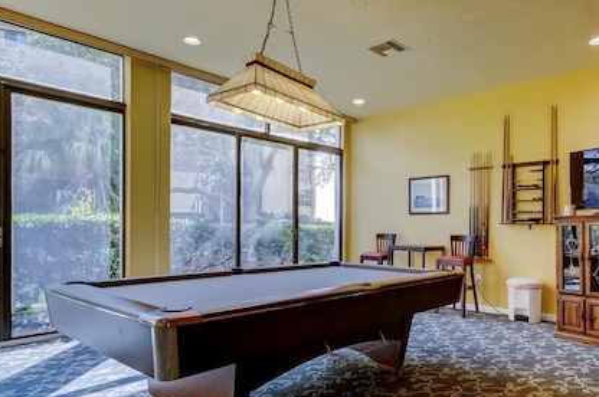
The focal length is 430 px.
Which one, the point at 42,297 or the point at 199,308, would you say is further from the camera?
the point at 42,297

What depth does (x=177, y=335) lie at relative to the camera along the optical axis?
5.28ft

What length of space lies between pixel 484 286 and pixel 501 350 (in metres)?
1.94

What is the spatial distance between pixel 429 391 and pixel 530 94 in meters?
4.12

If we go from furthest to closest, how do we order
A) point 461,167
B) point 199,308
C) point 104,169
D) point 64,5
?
point 461,167 → point 104,169 → point 64,5 → point 199,308

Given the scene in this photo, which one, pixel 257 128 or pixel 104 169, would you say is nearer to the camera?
pixel 104 169

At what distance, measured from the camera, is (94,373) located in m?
3.34

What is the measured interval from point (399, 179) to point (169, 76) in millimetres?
3588

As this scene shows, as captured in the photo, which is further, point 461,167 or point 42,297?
point 461,167

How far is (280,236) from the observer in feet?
21.1

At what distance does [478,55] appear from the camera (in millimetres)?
4577

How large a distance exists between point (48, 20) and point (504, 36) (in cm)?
428

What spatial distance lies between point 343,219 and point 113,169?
12.4 feet

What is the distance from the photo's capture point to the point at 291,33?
4191mm

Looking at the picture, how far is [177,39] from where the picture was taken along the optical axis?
449cm

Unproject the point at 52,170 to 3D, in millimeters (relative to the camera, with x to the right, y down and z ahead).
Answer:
(-2443, -273, 4472)

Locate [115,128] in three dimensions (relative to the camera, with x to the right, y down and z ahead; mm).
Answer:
(-1992, -757, 4890)

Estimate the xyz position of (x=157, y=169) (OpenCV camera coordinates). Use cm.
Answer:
(-160, -33, 504)

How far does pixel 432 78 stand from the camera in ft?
17.5

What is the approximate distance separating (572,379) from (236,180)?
171 inches

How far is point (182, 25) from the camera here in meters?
4.16

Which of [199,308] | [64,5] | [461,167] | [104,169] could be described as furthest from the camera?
[461,167]

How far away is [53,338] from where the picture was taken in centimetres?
434
